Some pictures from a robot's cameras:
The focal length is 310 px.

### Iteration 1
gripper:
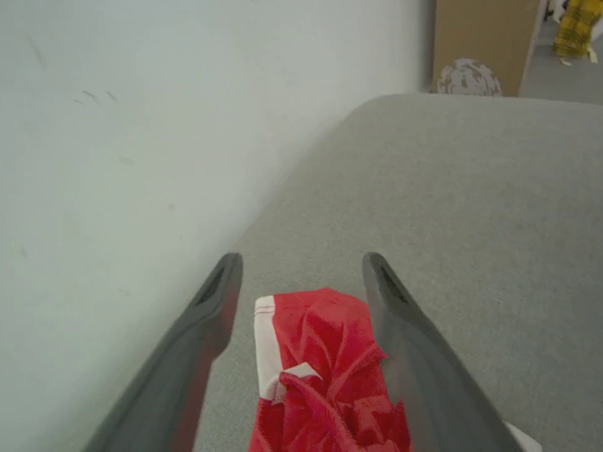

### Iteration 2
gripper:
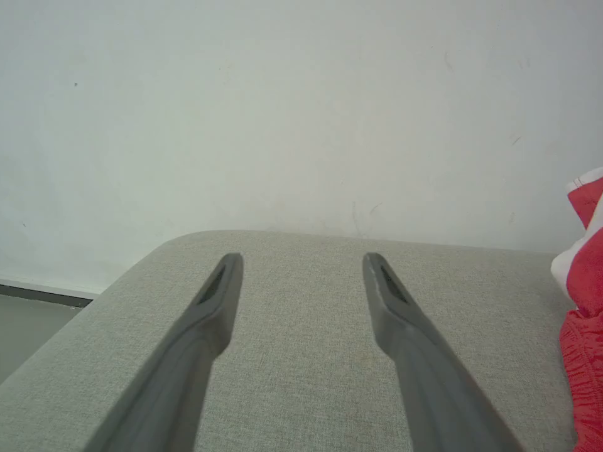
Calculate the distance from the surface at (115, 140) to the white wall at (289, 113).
Around 330mm, point to point.
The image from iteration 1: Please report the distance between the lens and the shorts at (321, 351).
The depth is 256mm.
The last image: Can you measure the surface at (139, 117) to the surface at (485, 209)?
Roughly 605mm.
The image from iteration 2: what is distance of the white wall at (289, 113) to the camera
Estimated at 473mm.
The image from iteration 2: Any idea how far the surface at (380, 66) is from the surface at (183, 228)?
Just about 479mm.
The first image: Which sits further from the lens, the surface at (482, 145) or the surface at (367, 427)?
The surface at (482, 145) lies farther out.
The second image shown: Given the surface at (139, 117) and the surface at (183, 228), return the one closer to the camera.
The surface at (139, 117) is nearer the lens.
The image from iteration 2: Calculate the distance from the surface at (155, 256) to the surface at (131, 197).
Estimated: 251mm.
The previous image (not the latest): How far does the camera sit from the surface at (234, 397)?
The depth is 265mm.
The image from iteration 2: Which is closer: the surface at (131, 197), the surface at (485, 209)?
the surface at (485, 209)
